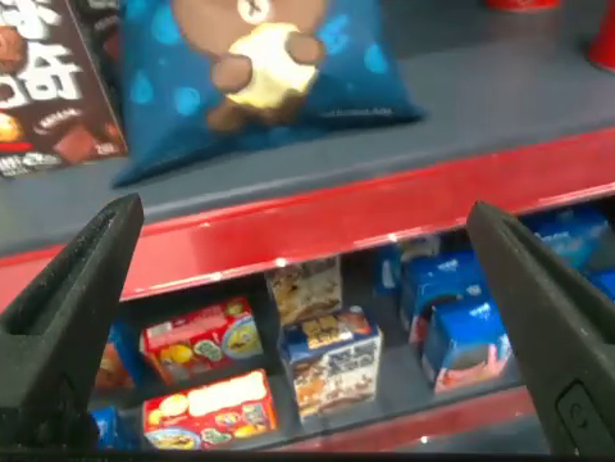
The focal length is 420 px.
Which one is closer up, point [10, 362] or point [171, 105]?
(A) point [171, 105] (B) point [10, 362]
(B) point [10, 362]
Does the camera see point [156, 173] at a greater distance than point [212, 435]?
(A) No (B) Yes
(A) No
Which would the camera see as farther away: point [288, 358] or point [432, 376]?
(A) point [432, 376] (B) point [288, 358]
(A) point [432, 376]
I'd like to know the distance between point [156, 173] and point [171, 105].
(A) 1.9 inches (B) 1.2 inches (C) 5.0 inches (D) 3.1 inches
(A) 1.9 inches
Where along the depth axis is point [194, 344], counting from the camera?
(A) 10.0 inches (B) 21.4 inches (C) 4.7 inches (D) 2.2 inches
(B) 21.4 inches
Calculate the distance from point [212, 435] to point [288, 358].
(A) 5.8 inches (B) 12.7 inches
(A) 5.8 inches
